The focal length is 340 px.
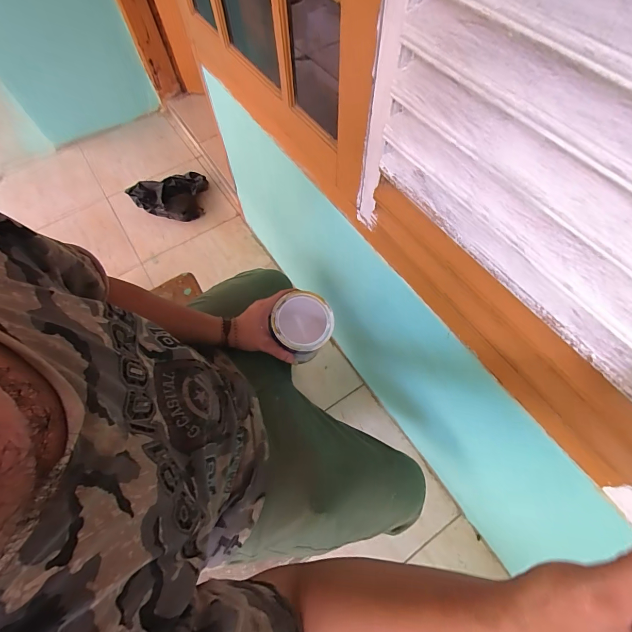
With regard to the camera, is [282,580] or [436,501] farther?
[436,501]

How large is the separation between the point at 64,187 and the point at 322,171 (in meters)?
1.550

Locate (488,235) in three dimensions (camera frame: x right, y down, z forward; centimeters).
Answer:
(16.7, -7.8, 32.8)

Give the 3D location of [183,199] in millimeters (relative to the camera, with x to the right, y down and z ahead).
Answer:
(-521, -458, 1330)

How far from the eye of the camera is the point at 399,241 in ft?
1.563

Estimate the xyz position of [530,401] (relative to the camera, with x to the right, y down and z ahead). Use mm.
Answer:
(259, 103, 408)

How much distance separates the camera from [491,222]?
1.043 feet

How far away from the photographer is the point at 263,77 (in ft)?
1.928

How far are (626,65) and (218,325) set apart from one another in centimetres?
51.2

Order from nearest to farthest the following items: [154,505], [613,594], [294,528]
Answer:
[613,594]
[154,505]
[294,528]

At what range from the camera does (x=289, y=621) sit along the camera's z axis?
28.2 centimetres

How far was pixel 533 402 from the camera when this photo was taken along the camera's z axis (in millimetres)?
406

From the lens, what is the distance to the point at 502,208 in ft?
0.986

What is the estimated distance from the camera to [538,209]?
27.4 cm

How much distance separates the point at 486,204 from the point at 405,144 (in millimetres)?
111

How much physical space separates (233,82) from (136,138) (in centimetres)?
119.5

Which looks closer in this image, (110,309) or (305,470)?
(110,309)

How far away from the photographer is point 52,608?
0.164m

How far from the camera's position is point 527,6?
0.686ft

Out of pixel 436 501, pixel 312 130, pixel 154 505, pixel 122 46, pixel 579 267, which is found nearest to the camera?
pixel 154 505

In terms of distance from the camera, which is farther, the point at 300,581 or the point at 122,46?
the point at 122,46

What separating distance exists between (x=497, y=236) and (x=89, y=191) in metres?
1.722

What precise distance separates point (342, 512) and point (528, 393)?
0.971 feet
